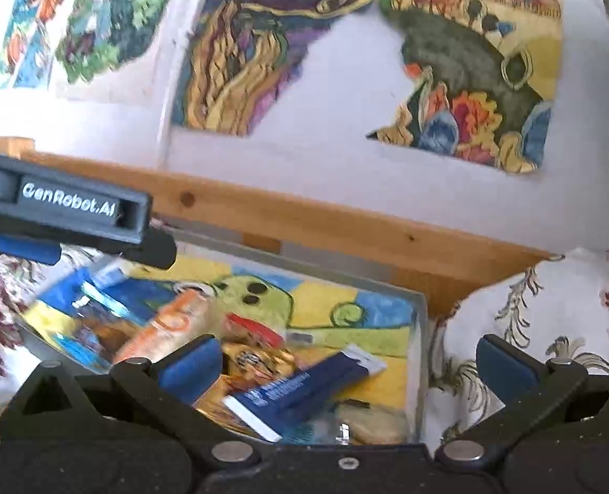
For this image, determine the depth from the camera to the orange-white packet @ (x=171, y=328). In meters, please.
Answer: 0.324 m
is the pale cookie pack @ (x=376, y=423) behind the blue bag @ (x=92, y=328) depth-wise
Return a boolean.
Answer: False
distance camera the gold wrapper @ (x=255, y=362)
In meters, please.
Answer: 0.306 m
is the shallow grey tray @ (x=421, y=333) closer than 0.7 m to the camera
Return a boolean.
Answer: True
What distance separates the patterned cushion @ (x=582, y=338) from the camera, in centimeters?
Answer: 24.3 cm
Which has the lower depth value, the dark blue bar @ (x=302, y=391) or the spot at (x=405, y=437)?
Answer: The spot at (x=405, y=437)
